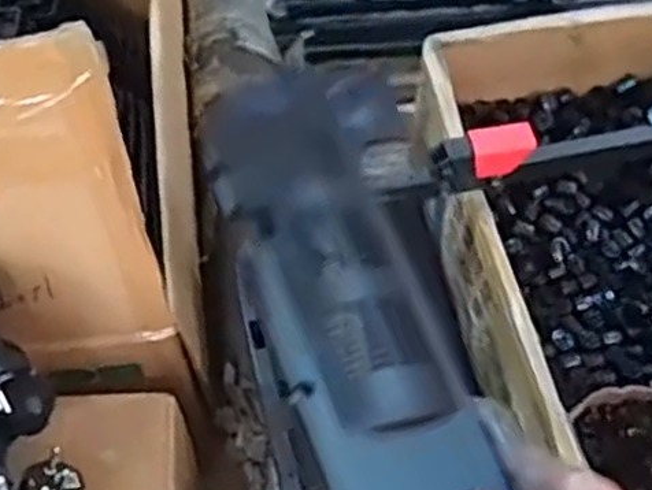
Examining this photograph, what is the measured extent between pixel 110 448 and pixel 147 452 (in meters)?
0.027

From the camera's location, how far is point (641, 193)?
0.970 meters

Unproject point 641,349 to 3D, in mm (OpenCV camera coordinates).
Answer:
(311, 104, 892)

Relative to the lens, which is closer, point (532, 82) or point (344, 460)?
point (344, 460)

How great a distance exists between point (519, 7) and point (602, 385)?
1.043 metres

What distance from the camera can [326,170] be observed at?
2.112 feet

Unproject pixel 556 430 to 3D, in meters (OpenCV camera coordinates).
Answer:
(0.180, 0.145, 0.699)

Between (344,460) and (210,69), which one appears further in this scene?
(210,69)

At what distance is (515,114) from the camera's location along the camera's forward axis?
0.986 m

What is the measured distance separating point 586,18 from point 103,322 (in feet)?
2.001

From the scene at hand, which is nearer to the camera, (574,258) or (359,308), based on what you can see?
(359,308)

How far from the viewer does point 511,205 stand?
0.942 m

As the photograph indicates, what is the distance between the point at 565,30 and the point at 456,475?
59.2 cm

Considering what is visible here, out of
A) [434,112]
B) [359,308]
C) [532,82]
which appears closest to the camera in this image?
[359,308]

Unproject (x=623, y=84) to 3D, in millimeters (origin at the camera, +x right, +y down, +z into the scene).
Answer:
(330, -176, 1033)

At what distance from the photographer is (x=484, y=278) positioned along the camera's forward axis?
806mm

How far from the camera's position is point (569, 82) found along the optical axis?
1.015 metres

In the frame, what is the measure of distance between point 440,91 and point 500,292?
212 mm

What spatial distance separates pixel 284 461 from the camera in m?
0.623

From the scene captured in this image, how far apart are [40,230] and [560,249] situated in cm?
57.0

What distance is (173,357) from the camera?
659 millimetres

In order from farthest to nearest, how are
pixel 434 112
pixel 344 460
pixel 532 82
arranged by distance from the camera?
pixel 532 82
pixel 434 112
pixel 344 460

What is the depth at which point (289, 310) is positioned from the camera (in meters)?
0.550
